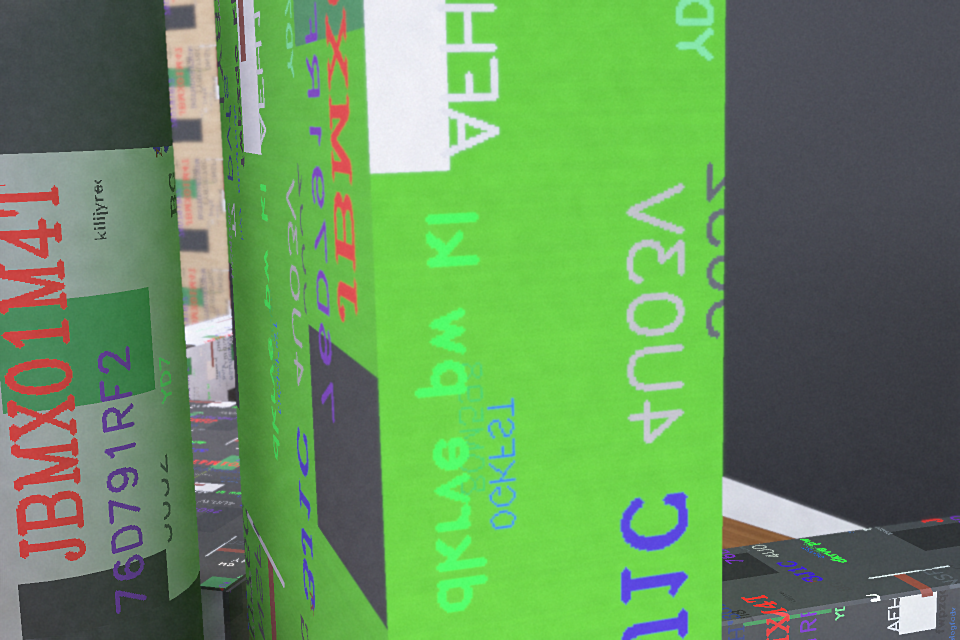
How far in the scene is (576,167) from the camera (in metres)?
0.20

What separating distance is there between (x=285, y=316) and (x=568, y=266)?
0.09m

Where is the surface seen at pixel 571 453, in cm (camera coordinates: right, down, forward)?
(1.4, 2.1, 20.5)

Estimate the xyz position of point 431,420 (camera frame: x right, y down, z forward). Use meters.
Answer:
(-0.007, 0.015, 0.197)

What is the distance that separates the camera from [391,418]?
0.638ft

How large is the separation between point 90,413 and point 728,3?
69.9 cm

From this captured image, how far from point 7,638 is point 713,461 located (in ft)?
0.57

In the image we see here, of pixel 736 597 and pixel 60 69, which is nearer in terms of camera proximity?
pixel 60 69

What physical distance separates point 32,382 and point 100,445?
0.85 inches

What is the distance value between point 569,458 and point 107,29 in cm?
15.5

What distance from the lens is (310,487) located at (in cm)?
25.5

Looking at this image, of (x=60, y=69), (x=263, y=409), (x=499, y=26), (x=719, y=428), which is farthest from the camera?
(x=263, y=409)

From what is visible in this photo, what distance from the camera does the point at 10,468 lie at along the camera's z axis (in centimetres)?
29.0

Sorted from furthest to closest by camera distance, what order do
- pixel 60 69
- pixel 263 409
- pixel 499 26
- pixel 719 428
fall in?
pixel 263 409 > pixel 60 69 > pixel 719 428 > pixel 499 26

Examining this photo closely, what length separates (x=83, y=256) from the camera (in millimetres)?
290

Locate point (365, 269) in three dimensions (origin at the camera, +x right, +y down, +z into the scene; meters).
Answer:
(-0.017, -0.008, 0.196)

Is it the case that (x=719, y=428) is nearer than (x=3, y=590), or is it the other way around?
(x=719, y=428)

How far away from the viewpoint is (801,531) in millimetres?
481

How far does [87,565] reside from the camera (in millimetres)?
299

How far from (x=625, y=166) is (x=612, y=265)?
15 millimetres

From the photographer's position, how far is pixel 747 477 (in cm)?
93.0

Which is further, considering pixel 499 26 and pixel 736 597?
pixel 736 597

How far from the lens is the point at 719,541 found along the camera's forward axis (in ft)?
0.71
